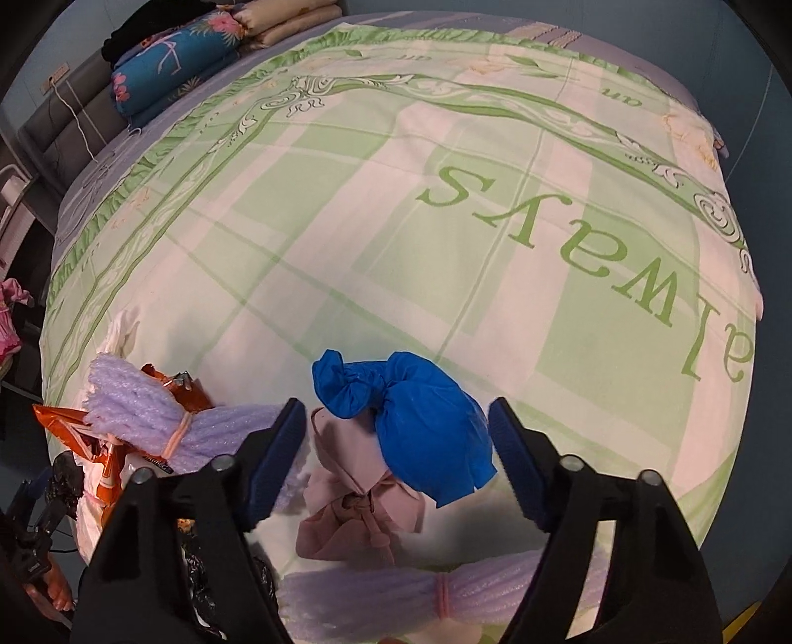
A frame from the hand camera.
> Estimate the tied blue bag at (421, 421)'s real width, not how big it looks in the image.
40 millimetres.
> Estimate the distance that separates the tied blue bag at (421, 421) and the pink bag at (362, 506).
60 millimetres.
